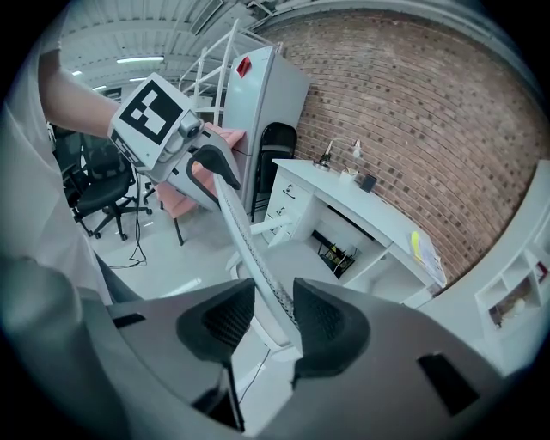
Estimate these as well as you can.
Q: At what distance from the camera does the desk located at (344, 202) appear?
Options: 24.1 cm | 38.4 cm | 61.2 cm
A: 61.2 cm
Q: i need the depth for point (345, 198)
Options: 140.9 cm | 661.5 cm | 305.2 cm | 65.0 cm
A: 65.0 cm
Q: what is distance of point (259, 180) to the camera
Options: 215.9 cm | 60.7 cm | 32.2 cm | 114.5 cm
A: 114.5 cm
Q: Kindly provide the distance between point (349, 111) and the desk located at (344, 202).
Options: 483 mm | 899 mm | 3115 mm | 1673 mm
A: 899 mm
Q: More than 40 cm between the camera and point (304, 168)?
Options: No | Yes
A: Yes
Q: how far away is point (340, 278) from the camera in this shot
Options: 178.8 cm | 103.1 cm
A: 103.1 cm
